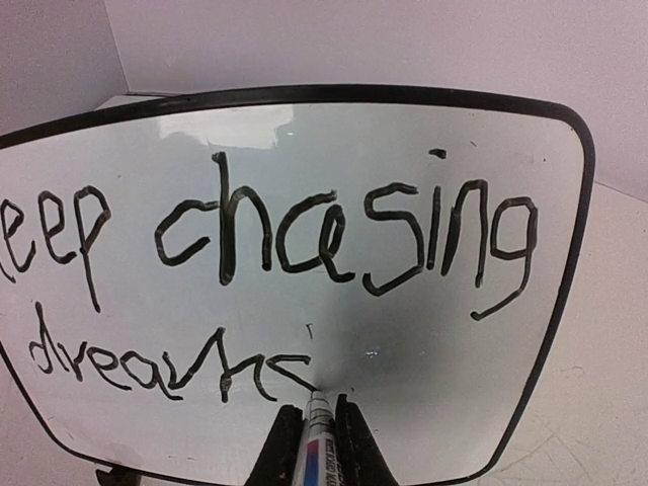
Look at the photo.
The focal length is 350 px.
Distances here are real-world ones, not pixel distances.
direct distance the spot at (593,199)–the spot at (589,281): 16.3 centimetres
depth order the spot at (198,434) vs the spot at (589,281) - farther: The spot at (589,281)
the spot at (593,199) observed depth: 37.4 centimetres
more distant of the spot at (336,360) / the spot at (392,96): The spot at (336,360)
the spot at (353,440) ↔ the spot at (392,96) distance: 9.5 centimetres
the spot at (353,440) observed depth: 7.5 centimetres
